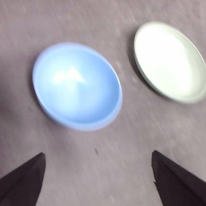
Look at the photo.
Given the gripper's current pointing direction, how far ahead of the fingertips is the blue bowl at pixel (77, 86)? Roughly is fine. about 0.25 m
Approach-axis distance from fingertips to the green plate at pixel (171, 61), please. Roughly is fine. about 0.40 m
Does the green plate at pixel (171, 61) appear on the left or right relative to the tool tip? right
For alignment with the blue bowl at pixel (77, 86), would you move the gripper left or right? left
